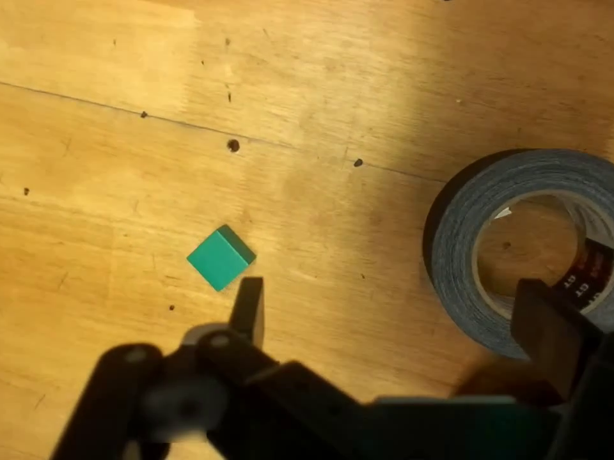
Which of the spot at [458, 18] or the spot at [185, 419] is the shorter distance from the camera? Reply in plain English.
Depth-wise, of the spot at [458, 18] and the spot at [185, 419], the nearer is the spot at [185, 419].
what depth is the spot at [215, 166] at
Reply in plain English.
The distance from the camera to the spot at [215, 166] comes out to 339 millimetres.
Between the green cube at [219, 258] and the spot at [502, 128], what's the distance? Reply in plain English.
Measured point to point, the green cube at [219, 258] and the spot at [502, 128] are 209 millimetres apart.
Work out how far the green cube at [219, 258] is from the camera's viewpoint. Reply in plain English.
The green cube at [219, 258] sits 330 millimetres from the camera.
